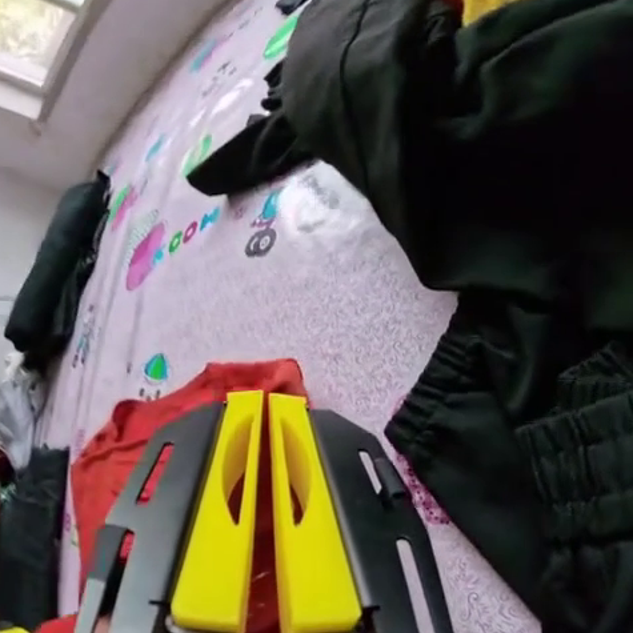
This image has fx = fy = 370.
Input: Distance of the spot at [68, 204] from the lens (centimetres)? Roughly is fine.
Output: That's 117 cm.
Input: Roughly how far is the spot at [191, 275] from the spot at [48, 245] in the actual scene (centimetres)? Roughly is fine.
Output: About 90 cm apart.
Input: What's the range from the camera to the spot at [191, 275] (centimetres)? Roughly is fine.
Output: It's 56 cm away.
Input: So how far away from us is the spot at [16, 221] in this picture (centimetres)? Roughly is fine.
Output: Roughly 200 cm from the viewpoint.
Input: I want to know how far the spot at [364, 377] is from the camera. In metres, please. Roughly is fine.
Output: Maybe 0.30 m.
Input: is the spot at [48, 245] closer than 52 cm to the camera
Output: No
